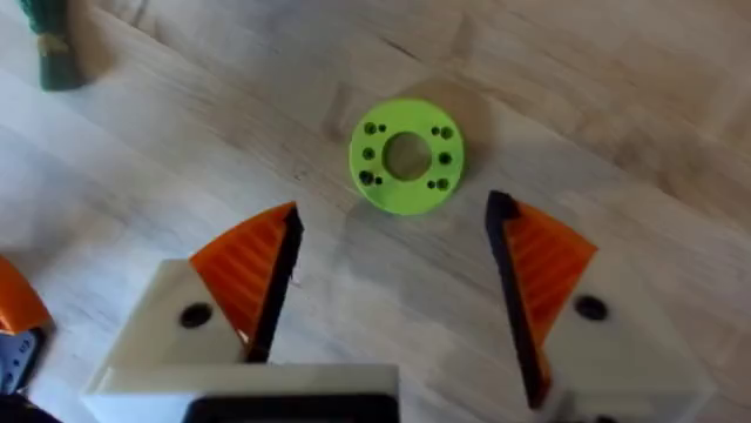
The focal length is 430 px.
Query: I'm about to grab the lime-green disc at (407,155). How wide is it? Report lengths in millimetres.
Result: 85 mm.
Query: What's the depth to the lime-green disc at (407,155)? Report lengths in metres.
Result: 0.334 m.
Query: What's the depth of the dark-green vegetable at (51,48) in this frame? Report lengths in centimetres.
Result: 35.6 cm.
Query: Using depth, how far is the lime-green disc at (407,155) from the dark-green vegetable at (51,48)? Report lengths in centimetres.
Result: 30.9 cm.
